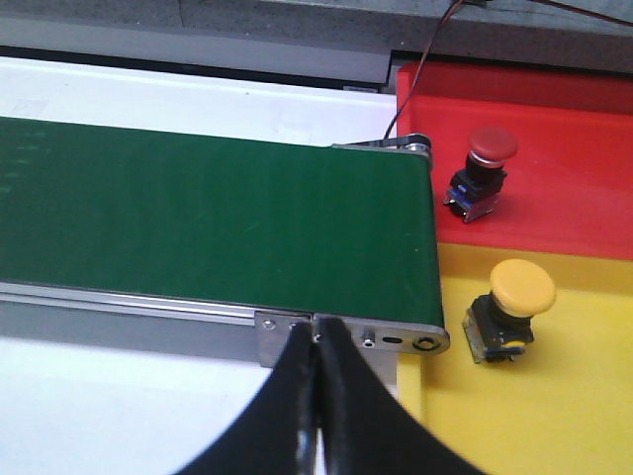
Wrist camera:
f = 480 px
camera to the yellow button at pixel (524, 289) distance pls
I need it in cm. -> 28.6
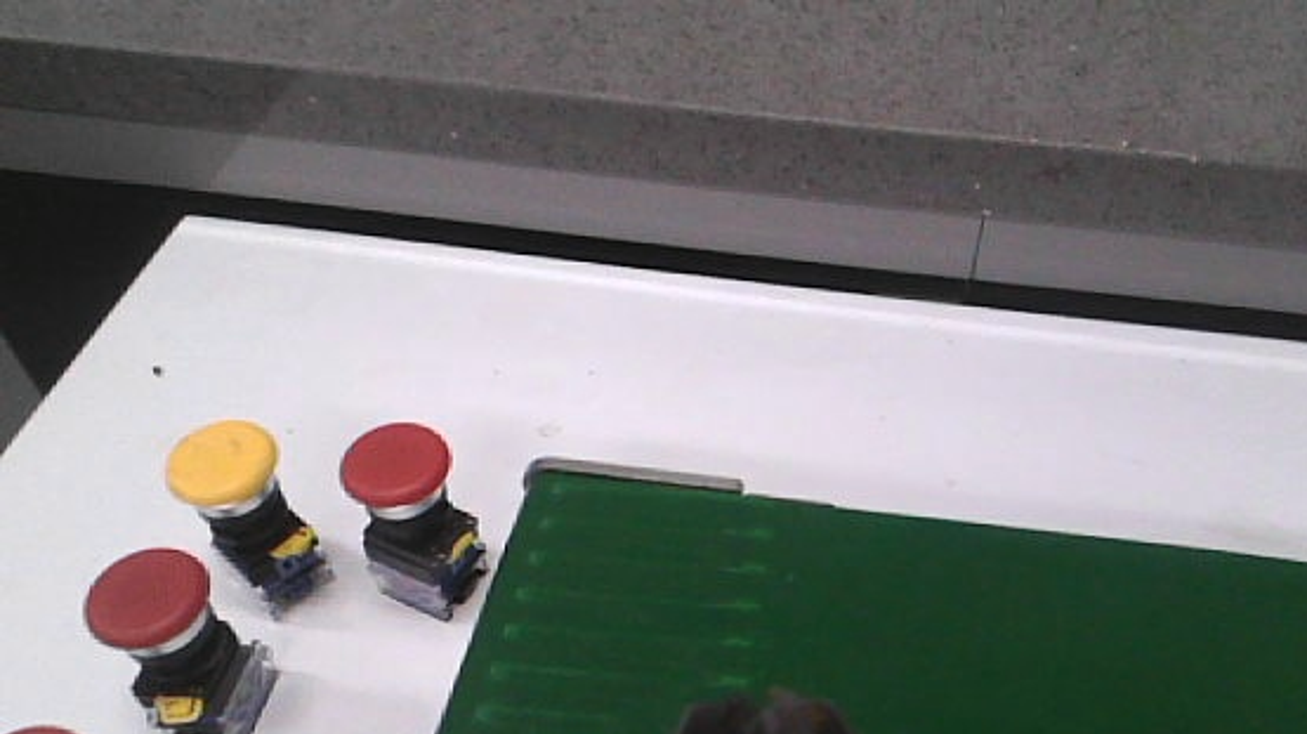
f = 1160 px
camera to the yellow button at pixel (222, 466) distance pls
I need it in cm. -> 40.8
